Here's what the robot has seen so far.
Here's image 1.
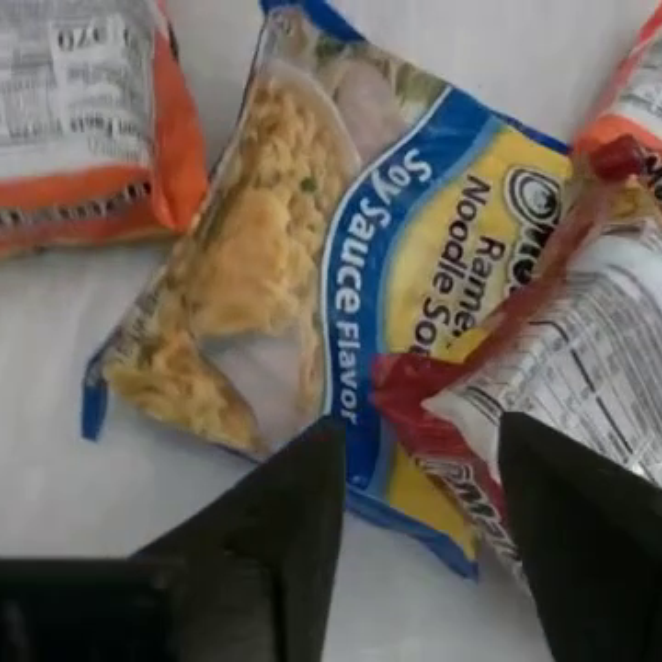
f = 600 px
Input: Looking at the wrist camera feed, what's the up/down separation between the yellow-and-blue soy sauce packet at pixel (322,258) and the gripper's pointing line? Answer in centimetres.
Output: up by 2 centimetres
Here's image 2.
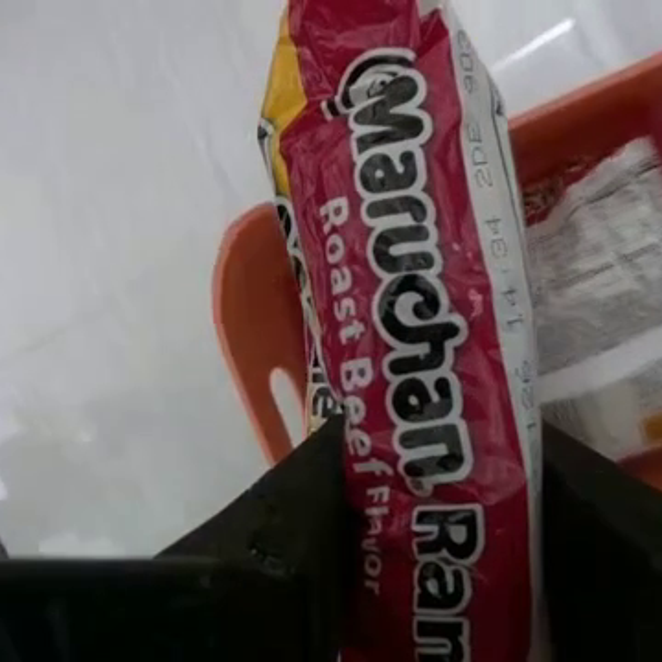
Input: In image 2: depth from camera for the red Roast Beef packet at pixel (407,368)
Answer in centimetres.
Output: 7 centimetres
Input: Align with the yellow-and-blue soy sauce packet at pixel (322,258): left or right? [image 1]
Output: left
